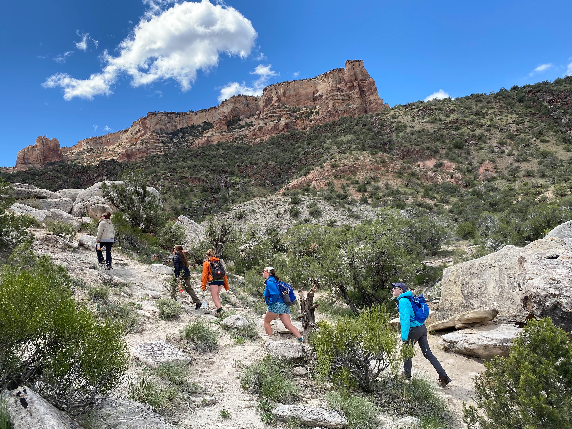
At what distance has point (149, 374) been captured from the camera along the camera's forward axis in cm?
344

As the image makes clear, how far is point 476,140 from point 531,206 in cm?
2148

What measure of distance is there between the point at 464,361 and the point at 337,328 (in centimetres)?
348

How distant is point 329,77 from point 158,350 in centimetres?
7667

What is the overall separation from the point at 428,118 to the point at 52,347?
5023cm

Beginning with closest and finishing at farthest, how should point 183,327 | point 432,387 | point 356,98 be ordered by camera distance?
point 432,387 < point 183,327 < point 356,98

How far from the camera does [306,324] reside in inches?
205

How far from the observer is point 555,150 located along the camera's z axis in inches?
1184

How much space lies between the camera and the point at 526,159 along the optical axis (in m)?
30.6

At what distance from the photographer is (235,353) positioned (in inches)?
187

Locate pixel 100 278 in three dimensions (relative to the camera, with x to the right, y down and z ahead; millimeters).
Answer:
(-4396, 1508, 6625)

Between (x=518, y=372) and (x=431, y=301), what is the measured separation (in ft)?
24.3

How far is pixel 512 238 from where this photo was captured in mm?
12969

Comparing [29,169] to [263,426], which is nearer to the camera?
[263,426]

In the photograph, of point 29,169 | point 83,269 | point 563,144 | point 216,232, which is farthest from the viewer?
point 29,169

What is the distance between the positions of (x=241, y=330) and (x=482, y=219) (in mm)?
18089

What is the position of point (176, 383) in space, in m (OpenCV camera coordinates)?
(-1.34, 2.05, 3.41)

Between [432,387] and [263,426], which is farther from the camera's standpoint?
[432,387]

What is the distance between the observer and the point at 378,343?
3922 mm

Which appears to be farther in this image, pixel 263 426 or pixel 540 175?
pixel 540 175

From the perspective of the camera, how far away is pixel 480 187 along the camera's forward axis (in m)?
29.7

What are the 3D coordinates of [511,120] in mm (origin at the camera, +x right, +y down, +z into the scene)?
(30095, -12528, 37344)

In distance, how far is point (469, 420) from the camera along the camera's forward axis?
300 centimetres
